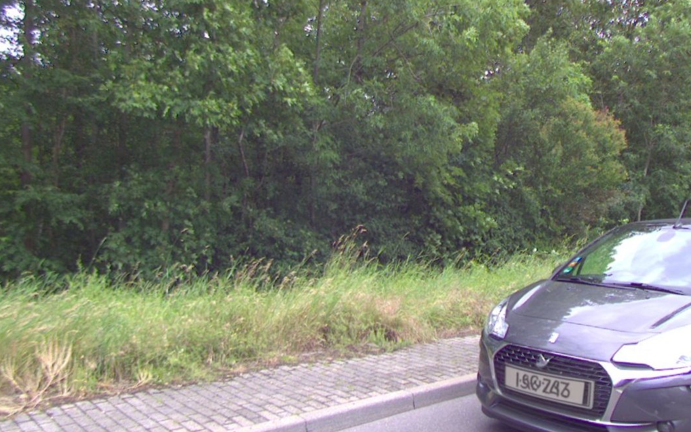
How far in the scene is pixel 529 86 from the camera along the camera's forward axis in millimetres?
16480

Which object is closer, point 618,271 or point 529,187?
point 618,271

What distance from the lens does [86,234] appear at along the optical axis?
13989 mm

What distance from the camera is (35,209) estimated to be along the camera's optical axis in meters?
11.6

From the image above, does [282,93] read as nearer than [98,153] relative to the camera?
Yes

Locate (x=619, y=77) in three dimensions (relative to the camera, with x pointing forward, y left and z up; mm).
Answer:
(22563, -9673, 4690)

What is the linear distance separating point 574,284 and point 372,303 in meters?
2.65

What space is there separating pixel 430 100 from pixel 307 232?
3.96 m

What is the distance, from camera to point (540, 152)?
1645 centimetres

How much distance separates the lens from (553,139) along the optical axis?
16207 millimetres

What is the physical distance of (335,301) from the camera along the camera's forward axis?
6354mm

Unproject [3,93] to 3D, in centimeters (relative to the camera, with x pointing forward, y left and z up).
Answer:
(1180, 611, 210)

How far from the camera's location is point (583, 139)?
15903 millimetres

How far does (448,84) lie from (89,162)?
7.11m

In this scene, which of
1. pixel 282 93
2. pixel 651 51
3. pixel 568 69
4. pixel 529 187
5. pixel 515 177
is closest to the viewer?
pixel 282 93

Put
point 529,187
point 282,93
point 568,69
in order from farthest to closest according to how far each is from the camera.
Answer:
point 568,69, point 529,187, point 282,93

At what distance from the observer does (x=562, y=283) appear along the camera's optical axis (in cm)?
462

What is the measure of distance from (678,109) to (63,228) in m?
20.4

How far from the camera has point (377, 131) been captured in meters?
13.6

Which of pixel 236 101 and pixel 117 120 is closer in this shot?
pixel 236 101

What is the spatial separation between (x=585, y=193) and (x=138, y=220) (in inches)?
447

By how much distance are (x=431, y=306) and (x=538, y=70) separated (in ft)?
34.9

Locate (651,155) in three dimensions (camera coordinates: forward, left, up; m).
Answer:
(23.65, -11.31, 2.17)
